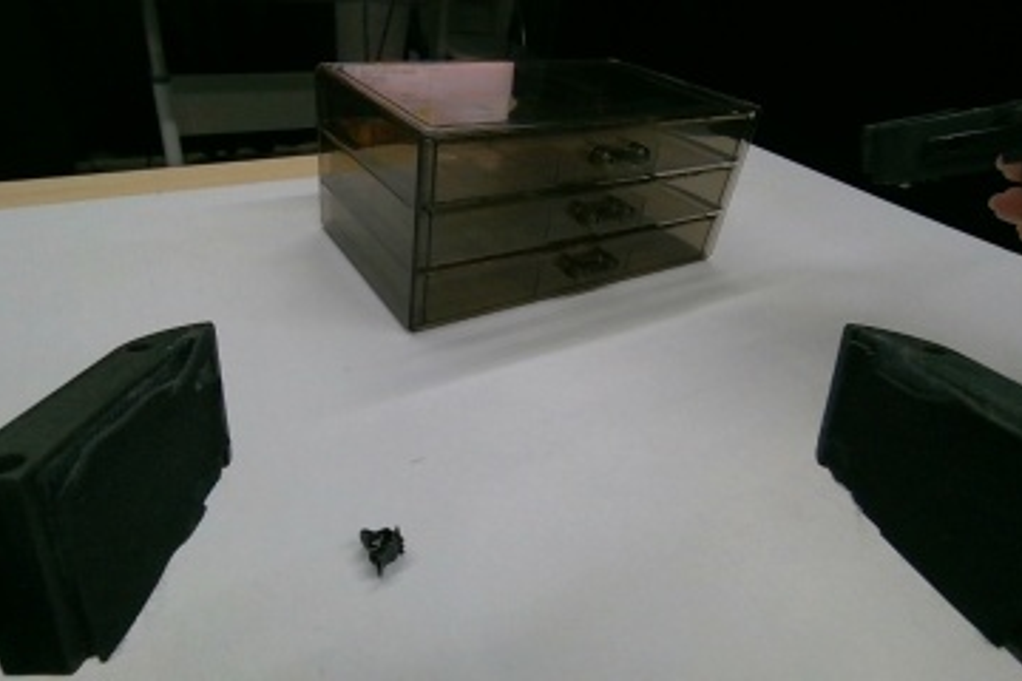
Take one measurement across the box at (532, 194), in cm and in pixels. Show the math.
True span: about 26.1 cm
Edges: (320, 197), (729, 192)
Span in pixels = sqrt((729 - 320)^2 + (197 - 192)^2) = 409 px
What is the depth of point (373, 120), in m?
0.304
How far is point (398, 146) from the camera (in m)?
0.286
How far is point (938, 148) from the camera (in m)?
0.251
